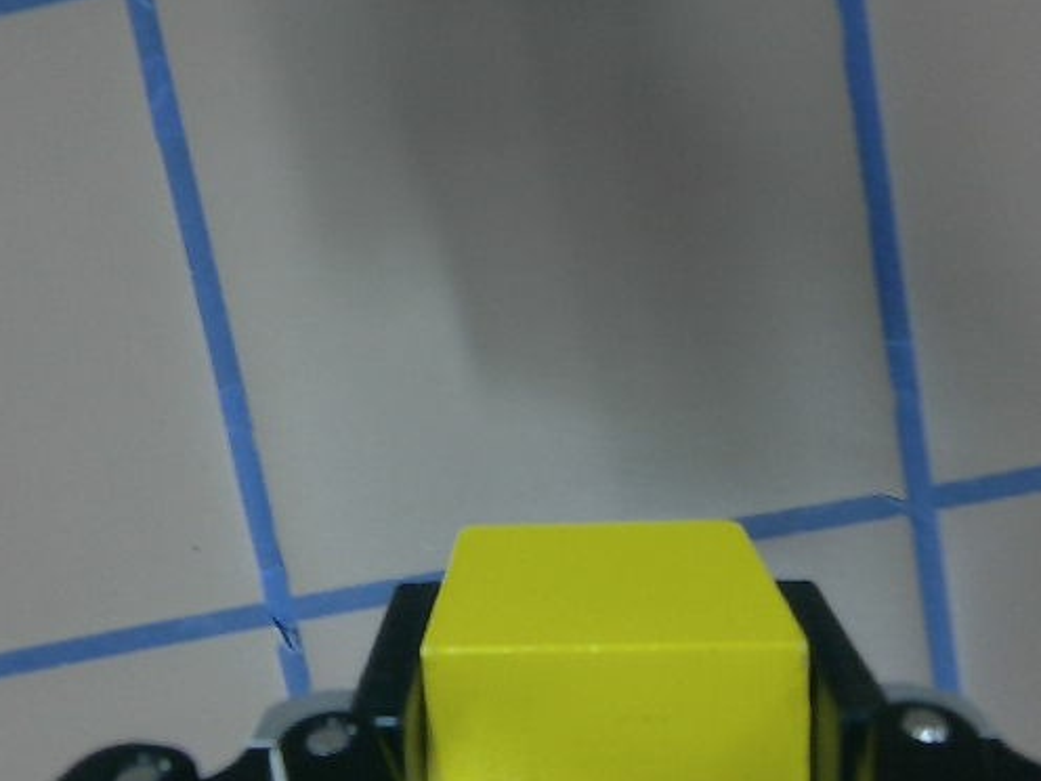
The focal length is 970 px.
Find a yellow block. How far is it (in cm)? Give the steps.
Pixel: (626, 653)
Edge pixels: (422, 653), (806, 653)
Size in the image = 806 - 422 = 384 px
True size ≈ 5.2 cm
Depth = focal length · true size / size in the image = 970 · 5.2 / 384 = 13.1 cm
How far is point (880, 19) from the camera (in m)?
0.329
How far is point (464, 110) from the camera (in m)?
0.336
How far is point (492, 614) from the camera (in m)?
0.141
